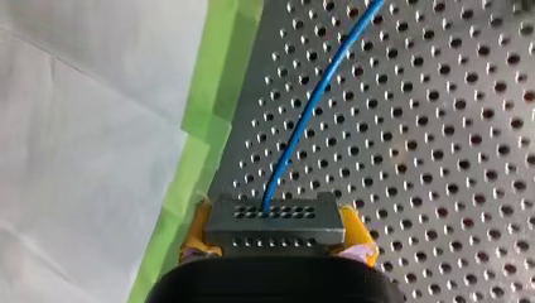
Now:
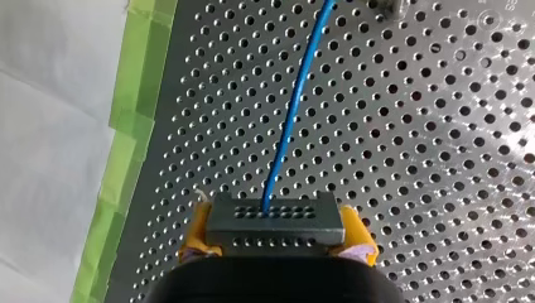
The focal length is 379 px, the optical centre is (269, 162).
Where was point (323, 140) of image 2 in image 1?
[434, 154]
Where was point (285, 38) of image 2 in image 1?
[395, 32]
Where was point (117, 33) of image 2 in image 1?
[198, 27]
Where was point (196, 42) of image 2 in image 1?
[285, 37]
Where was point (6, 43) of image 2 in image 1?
[76, 37]
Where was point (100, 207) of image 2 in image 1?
[163, 219]
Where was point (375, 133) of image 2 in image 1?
[502, 147]
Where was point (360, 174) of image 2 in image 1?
[479, 197]
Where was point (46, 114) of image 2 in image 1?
[113, 113]
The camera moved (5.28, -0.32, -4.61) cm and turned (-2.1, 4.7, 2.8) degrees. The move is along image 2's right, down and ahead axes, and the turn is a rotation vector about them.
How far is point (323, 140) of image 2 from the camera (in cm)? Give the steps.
Same point in image 1: (434, 154)
Lens distortion: small
Without the rotation = (434, 154) rotated by (2.1, -4.7, -2.8) degrees = (398, 133)
Shift in x = 398 − 323 = 75 px
Pixels from centre = 398 − 269 = 129 px
Depth = (focal length × move right − pixels from centre × move ahead) / shift = (379 × 5.28 − 129 × (-4.61)) / 75 = (2001.12 − (-594.69)) / 75 = 2595.81 / 75 = 34.6 cm
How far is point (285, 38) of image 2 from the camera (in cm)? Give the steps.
Same point in image 1: (395, 32)
Lens distortion: small
Without the rotation = (395, 32) rotated by (2.1, -4.7, -2.8) degrees = (356, 14)
Shift in x = 356 − 285 = 71 px
Pixels from centre = 356 − 269 = 87 px
Depth = (focal length × move right − pixels from centre × move ahead) / shift = (379 × 5.28 − 87 × (-4.61)) / 71 = (2001.12 − (-401.07)) / 71 = 2402.19 / 71 = 33.8 cm
